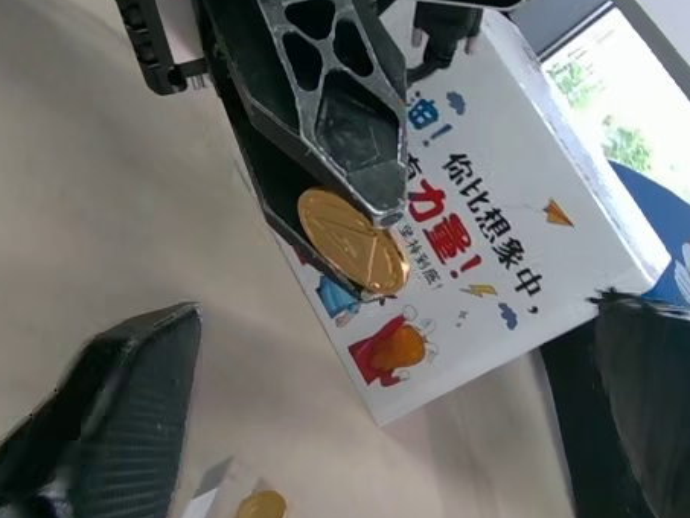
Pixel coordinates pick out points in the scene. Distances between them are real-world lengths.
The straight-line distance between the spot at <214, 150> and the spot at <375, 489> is 18.8 centimetres.
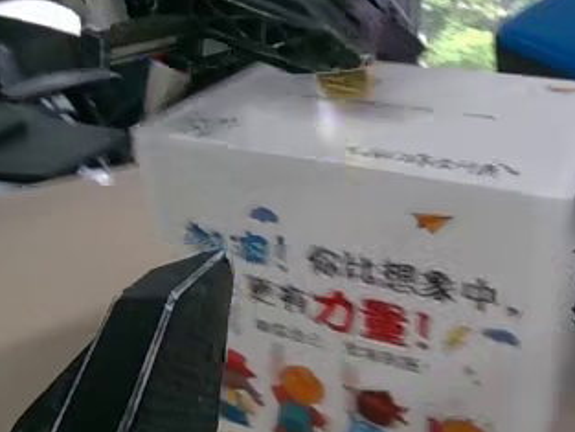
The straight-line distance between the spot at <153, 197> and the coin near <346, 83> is 9.4 centimetres.
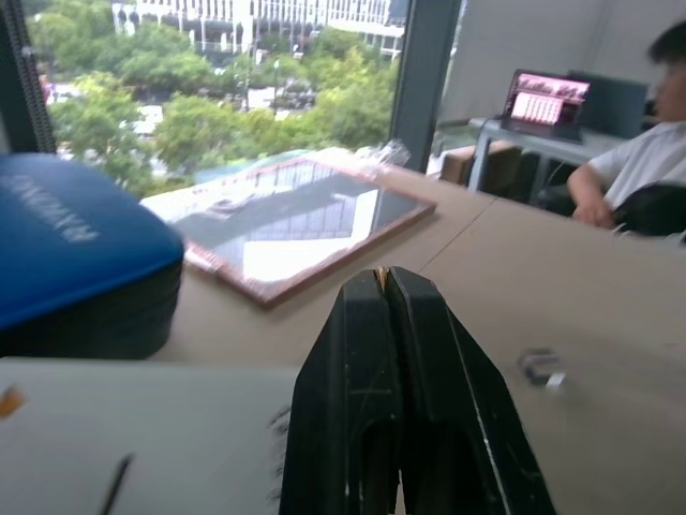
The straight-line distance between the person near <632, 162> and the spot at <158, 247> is 113.3 centimetres.
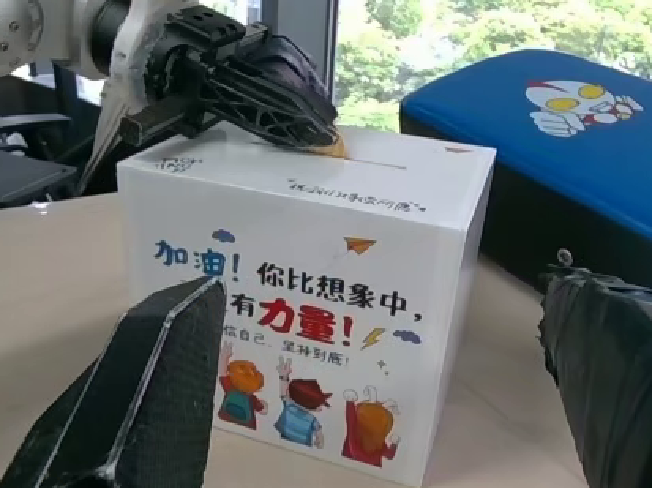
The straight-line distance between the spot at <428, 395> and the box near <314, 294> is 6.8 centimetres.
